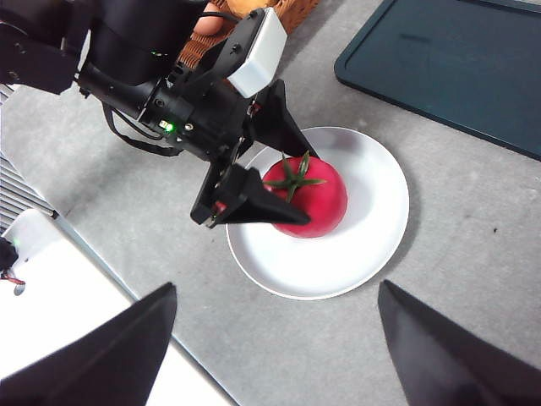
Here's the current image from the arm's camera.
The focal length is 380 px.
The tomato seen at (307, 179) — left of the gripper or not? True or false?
false
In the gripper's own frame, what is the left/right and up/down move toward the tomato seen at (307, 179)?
To line the gripper up with the tomato seen at (307, 179) in its own frame, it should move 2.6 centimetres to the right and 2.9 centimetres down.
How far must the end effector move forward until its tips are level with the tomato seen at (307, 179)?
Projected onto the approach axis, the distance from the fingertips to the tomato seen at (307, 179) comes to 21.1 centimetres.
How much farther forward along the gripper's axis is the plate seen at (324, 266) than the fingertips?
To be level with the plate seen at (324, 266), the gripper must still advance 21.2 centimetres.
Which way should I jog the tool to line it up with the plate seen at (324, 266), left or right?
To reach the plate seen at (324, 266), the hand has to go right.
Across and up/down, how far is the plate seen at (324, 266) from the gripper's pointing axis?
The alignment correction needed for the plate seen at (324, 266) in the gripper's own frame is 4.4 centimetres to the right and 11.7 centimetres down.
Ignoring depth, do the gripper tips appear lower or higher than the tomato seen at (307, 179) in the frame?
The gripper tips are lower in the frame.
